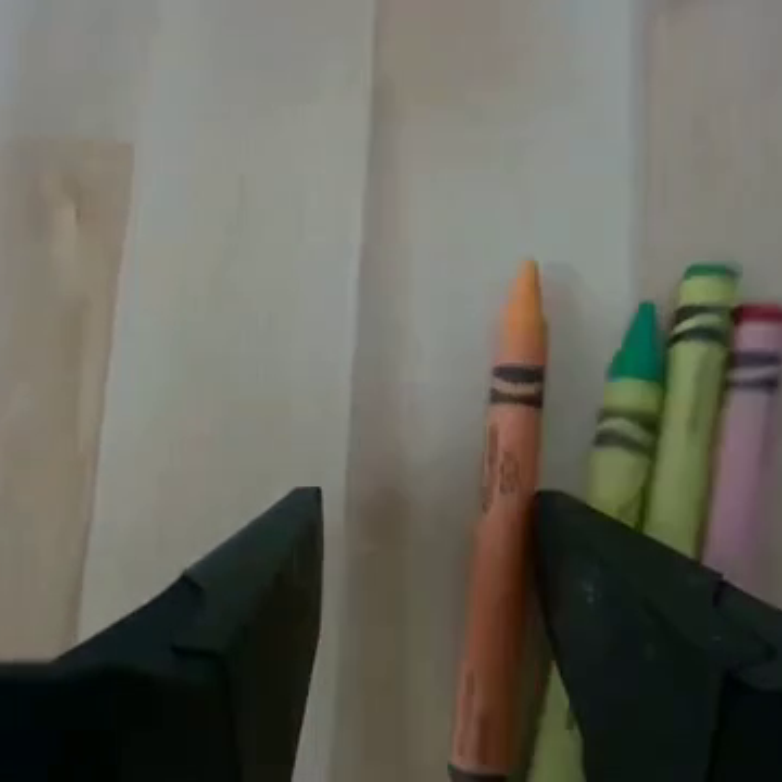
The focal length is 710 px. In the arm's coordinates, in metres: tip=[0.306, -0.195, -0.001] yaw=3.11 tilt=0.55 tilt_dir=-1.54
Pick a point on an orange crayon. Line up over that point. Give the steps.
Orange crayon: pixel (487, 680)
Going straight down, the gripper lands at: (430, 520)
Offset right in the image ≈ 0.008 m
Offset up in the image ≈ -0.024 m
Image right, in the arm's axes = (cos(yaw), sin(yaw)) = (cos(3.11), sin(3.11)) = (-1.000, 0.032)
Image up, in the arm's axes = (-sin(yaw), cos(yaw)) = (-0.032, -1.000)
Move = offset right × image right + offset up × image up = 0.008 × (-1.000, 0.032) + (-0.024) × (-0.032, -1.000) = (-0.007, 0.024) m
Target = tip + move = (0.306, -0.195) + (-0.007, 0.024) = (0.299, -0.171) m
Length of the move = √((-0.007)² + 0.024²) = 0.025 m
Lined up before moving (within 0.02 m)? 0.025 ≥ 0.02, so no
